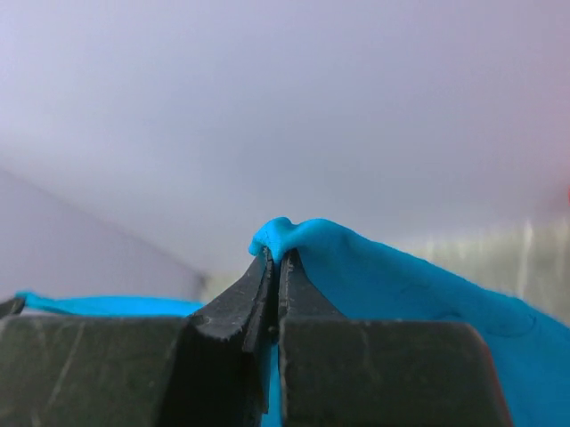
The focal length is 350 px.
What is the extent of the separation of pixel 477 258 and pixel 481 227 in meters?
0.05

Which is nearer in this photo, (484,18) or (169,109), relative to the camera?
(484,18)

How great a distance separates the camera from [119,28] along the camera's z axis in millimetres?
385

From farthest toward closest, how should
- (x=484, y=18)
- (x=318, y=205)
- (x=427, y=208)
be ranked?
(x=318, y=205) > (x=427, y=208) > (x=484, y=18)

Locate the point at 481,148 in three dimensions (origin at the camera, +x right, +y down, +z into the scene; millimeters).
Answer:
(236, -79, 434)

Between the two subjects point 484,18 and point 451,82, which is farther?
point 451,82

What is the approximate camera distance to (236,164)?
1.812 ft

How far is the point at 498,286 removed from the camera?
0.53 m

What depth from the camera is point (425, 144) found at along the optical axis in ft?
1.47

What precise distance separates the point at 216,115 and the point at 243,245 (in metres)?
0.39

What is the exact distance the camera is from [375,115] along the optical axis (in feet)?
1.38

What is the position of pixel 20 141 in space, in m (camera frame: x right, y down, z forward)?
(-0.476, -0.123, 0.608)

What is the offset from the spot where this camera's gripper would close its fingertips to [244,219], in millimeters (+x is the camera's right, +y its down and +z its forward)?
(-90, -3, 551)

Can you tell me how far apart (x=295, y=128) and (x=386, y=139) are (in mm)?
120

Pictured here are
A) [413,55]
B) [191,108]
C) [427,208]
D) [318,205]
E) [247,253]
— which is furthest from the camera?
[247,253]

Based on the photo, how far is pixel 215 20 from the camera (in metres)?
0.36

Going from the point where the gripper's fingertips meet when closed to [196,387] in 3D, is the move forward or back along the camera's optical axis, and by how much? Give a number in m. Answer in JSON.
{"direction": "back", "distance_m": 0.110}

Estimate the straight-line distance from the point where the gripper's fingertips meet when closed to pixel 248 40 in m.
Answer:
0.30

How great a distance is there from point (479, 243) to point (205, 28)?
52.5cm

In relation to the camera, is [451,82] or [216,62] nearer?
[451,82]

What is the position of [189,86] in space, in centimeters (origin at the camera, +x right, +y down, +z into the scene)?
(-12.9, -15.7, 43.8)

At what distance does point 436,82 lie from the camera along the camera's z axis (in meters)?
0.37

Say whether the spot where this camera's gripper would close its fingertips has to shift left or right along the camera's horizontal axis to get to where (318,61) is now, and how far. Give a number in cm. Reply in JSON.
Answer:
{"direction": "right", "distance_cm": 3.4}

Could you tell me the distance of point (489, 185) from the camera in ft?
1.59

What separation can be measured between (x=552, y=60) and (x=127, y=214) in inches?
30.69

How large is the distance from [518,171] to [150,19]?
0.48 metres

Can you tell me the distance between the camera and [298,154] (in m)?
0.51
